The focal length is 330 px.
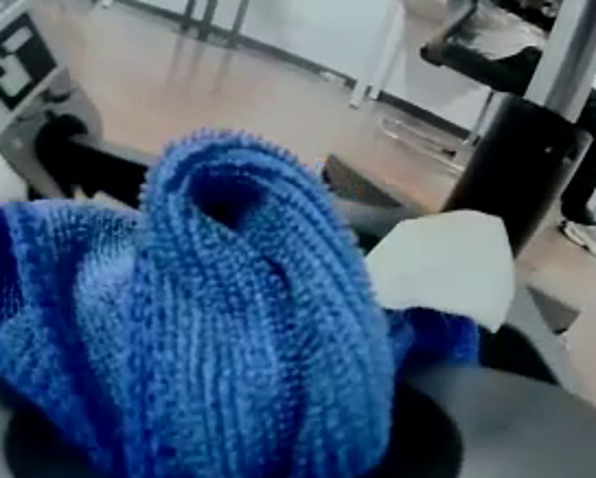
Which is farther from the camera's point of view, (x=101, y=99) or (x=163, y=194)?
(x=101, y=99)

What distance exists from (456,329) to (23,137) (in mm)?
276

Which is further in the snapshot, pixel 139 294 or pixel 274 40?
pixel 274 40

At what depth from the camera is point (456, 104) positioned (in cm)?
234.8

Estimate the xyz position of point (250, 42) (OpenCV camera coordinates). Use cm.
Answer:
(-35.1, -158.1, 233.8)

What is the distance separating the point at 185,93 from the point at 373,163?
58.8cm

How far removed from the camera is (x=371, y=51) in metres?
1.609

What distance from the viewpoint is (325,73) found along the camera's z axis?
2.424 metres

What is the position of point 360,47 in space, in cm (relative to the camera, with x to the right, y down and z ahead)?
(54.3, -148.4, 232.9)

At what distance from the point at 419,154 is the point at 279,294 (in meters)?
1.367

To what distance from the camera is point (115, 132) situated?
497 millimetres

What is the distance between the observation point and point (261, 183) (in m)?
0.066

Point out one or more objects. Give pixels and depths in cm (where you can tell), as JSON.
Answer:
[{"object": "white tag", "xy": [443, 262]}, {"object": "bunched blue cloth", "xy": [200, 310], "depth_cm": 6.0}]

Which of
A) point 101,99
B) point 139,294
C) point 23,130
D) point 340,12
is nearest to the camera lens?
point 139,294

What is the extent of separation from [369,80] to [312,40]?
1.021 m

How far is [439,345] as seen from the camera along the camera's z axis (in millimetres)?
97

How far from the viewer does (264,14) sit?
2258mm

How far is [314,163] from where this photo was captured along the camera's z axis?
75.7 cm
